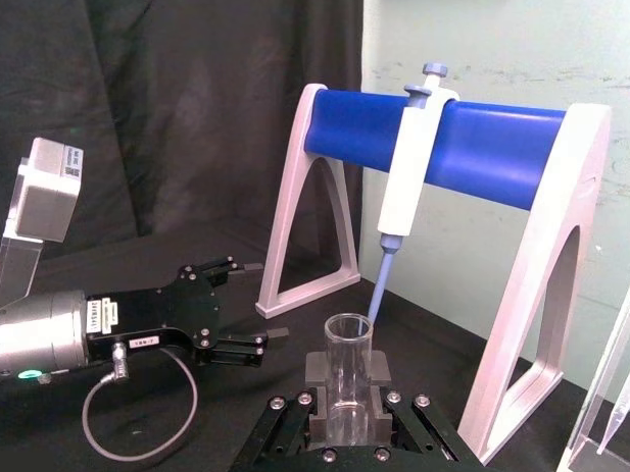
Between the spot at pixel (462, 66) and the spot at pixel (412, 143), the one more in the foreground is the spot at pixel (412, 143).
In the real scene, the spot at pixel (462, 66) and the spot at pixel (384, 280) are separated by 510 millimetres, point to point.
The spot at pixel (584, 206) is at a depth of 275 millimetres.
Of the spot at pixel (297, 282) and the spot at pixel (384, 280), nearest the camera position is the spot at pixel (384, 280).
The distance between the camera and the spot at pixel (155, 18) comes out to 612 millimetres.
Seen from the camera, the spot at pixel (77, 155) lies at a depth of 219 millimetres.
